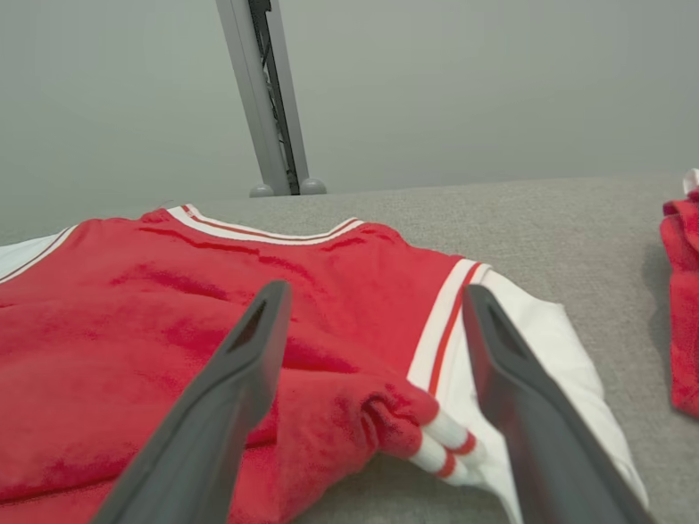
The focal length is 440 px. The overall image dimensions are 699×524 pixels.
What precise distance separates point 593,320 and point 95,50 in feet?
2.168

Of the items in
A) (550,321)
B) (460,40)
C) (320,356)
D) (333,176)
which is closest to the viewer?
(320,356)

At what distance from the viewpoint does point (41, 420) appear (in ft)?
0.548

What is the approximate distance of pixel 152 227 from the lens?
0.332 metres

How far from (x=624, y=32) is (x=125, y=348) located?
652 millimetres

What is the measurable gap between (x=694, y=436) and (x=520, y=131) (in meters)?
0.542

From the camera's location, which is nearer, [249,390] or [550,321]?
[249,390]

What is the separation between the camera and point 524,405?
7.3cm

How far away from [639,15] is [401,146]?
342mm

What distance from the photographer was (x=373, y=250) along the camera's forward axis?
26.5 cm

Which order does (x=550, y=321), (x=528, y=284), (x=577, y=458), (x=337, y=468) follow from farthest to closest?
(x=528, y=284) → (x=550, y=321) → (x=337, y=468) → (x=577, y=458)

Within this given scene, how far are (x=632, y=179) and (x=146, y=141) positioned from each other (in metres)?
0.616

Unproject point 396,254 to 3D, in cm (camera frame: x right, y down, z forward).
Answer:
(2.8, -0.5, 26.2)

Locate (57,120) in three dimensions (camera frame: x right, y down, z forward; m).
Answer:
(-0.408, -0.199, 0.641)

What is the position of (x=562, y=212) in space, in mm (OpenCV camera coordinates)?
(148, -34, 296)

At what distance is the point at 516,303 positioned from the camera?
210 mm

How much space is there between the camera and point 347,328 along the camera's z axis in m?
0.213

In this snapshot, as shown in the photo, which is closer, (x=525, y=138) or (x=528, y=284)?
(x=528, y=284)

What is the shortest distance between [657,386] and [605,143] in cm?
55.4

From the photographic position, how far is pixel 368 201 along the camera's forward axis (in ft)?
1.146

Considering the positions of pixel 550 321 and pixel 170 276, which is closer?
pixel 550 321

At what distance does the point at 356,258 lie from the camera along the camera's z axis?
26.1cm

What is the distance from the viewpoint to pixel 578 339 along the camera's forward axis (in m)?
0.194
